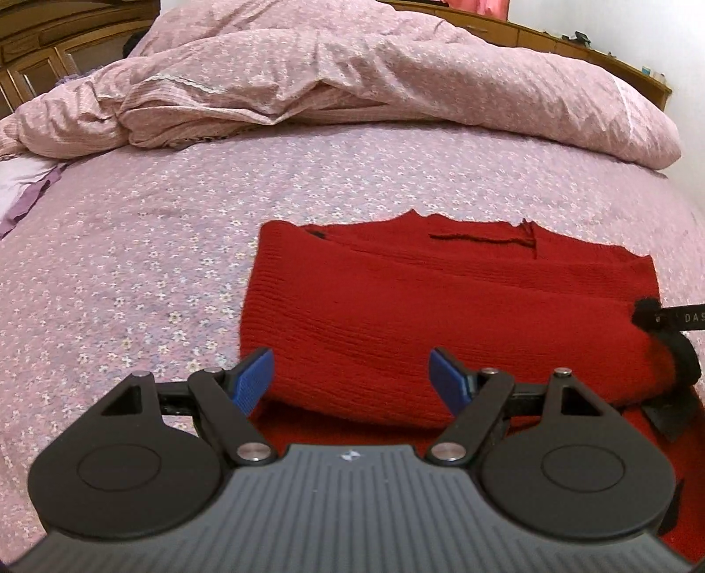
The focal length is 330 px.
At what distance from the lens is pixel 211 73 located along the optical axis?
0.465 metres

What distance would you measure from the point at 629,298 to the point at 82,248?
2.043ft

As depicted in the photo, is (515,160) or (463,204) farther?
(515,160)

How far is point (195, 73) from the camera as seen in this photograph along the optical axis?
453 mm

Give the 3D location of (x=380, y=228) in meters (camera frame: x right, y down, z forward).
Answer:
(0.028, -0.048, 0.325)

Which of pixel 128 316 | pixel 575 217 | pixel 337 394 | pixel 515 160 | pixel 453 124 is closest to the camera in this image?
pixel 337 394

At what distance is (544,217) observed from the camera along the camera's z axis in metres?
0.379

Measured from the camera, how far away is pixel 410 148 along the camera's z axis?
0.482 meters

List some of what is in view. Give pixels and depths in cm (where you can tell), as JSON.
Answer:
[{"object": "flowered bedspread", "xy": [132, 273], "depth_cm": 28.2}, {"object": "crumpled pink duvet", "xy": [352, 75], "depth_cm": 47.2}, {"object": "purple-edged pillow", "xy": [26, 195]}, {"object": "small red knit cardigan", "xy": [444, 299], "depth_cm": 23.7}]

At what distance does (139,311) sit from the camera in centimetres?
24.8

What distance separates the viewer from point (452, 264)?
28.5 cm

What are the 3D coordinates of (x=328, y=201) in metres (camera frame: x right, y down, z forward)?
(-0.028, -0.089, 0.381)

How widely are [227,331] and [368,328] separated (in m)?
0.112

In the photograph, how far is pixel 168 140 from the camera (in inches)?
19.48

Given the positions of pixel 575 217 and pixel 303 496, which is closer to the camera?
pixel 303 496

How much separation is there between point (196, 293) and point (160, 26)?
3.744 ft

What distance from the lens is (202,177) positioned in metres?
0.421

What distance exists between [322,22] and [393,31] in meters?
0.213
